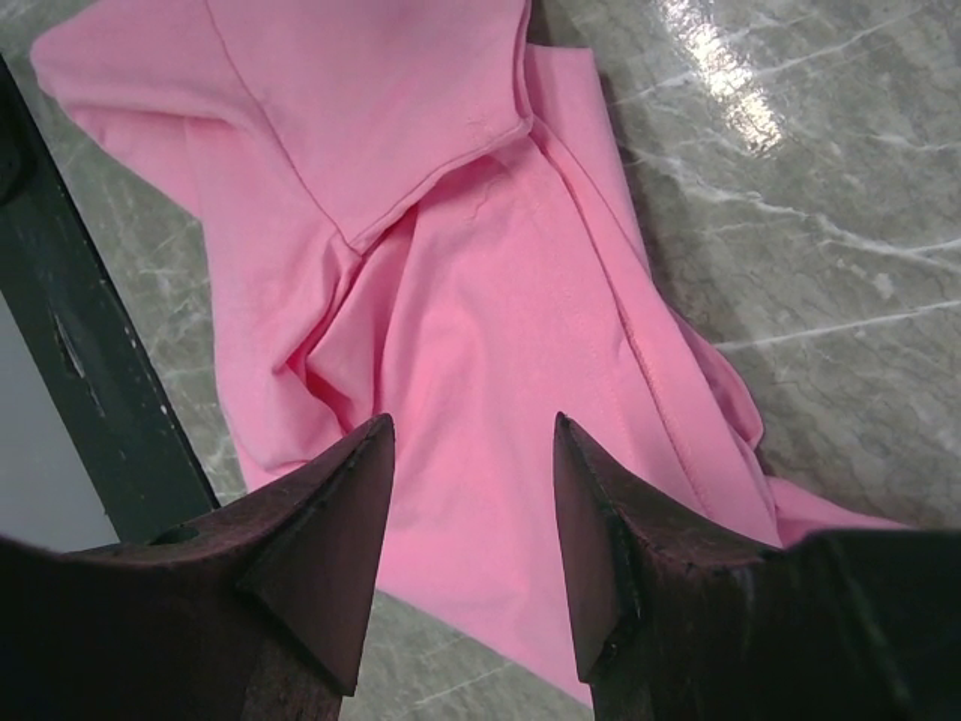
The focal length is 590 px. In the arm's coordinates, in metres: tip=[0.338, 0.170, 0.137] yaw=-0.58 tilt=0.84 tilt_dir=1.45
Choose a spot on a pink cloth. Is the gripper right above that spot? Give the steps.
Pink cloth: pixel (398, 171)
Spot straight below the gripper: (584, 376)
Offset right in the image ≈ -0.079 m
Offset up in the image ≈ 0.081 m
Image right, in the arm's axes = (cos(yaw), sin(yaw)) = (cos(-0.58), sin(-0.58)) = (0.836, -0.548)
Image up, in the arm's axes = (-sin(yaw), cos(yaw)) = (0.548, 0.836)
Move = offset right · image right + offset up · image up = -0.079 · (0.836, -0.548) + 0.081 · (0.548, 0.836) = (-0.022, 0.111) m
New position = tip + move = (0.338, 0.170) + (-0.022, 0.111) = (0.316, 0.281) m
Distance to move = √((-0.022)² + 0.111²) = 0.113 m
Lined up (within 0.02 m)? 0.113 ≥ 0.02, so no
